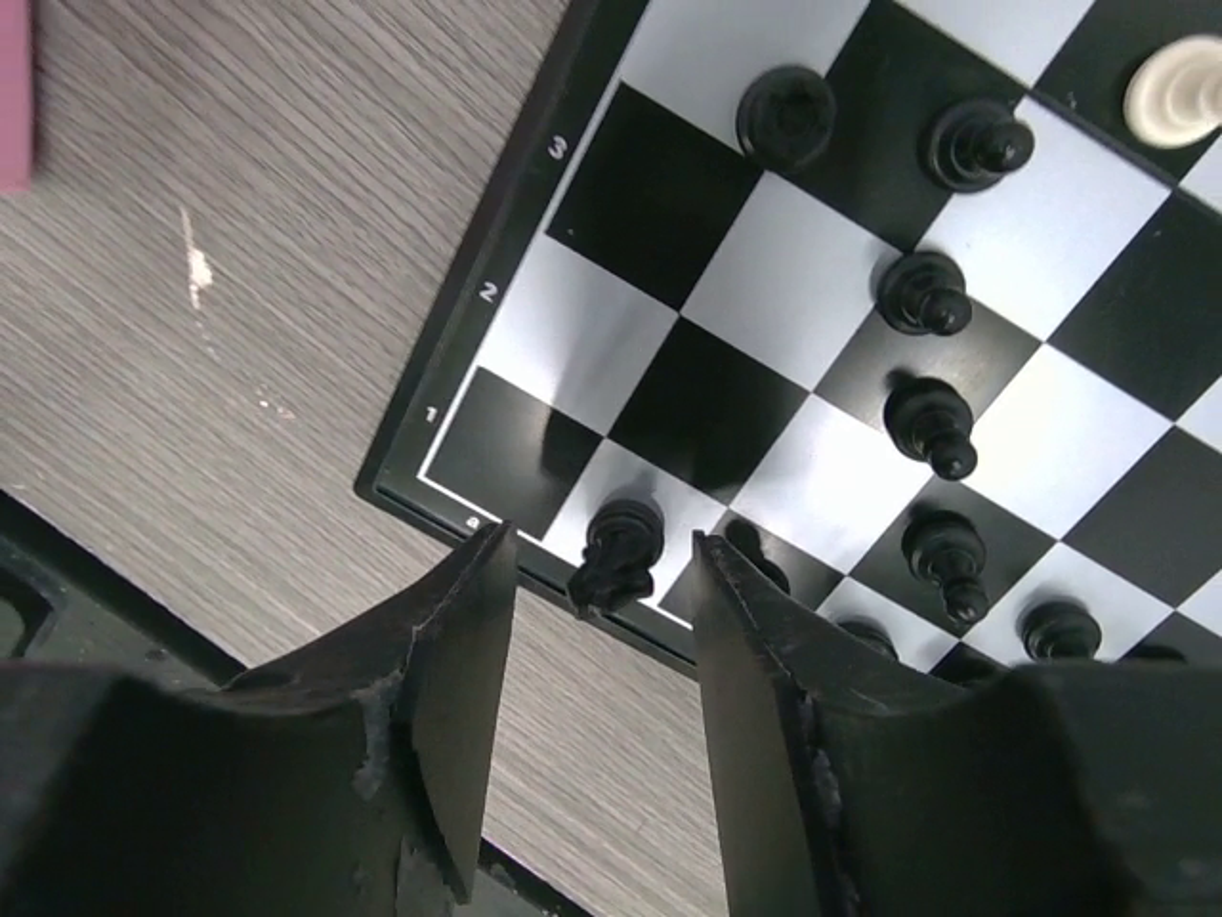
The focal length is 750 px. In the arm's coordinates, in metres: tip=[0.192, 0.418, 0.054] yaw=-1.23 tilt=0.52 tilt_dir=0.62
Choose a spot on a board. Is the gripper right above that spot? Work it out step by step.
Board: pixel (655, 325)
Where the gripper would land: (613, 511)
Error right in the picture ≈ 0.008 m
Error up in the picture ≈ 0.041 m
Picture right, in the arm's axes = (cos(yaw), sin(yaw)) = (cos(-1.23), sin(-1.23)) = (0.334, -0.942)
Picture up, in the arm's axes = (-sin(yaw), cos(yaw)) = (0.942, 0.334)
Move = error right × picture right + error up × picture up = 0.008 × (0.334, -0.942) + 0.041 × (0.942, 0.334) = (0.041, 0.006) m
Target = tip + move = (0.192, 0.418) + (0.041, 0.006) = (0.233, 0.424) m
Distance to move = √(0.041² + 0.006²) = 0.041 m
Lined up (within 0.02 m)? 0.041 ≥ 0.02, so no
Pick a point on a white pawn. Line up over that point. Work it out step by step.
White pawn: pixel (1173, 100)
Where the gripper would land: (613, 511)
Error right in the picture ≈ 0.090 m
Error up in the picture ≈ 0.081 m
Picture right, in the arm's axes = (cos(yaw), sin(yaw)) = (cos(-1.23), sin(-1.23)) = (0.334, -0.942)
Picture up, in the arm's axes = (-sin(yaw), cos(yaw)) = (0.942, 0.334)
Move = error right × picture right + error up × picture up = 0.090 × (0.334, -0.942) + 0.081 × (0.942, 0.334) = (0.106, -0.058) m
Target = tip + move = (0.192, 0.418) + (0.106, -0.058) = (0.298, 0.360) m
Distance to move = √(0.106² + (-0.058)²) = 0.121 m
Lined up already (within 0.02 m)? 0.121 ≥ 0.02, so no
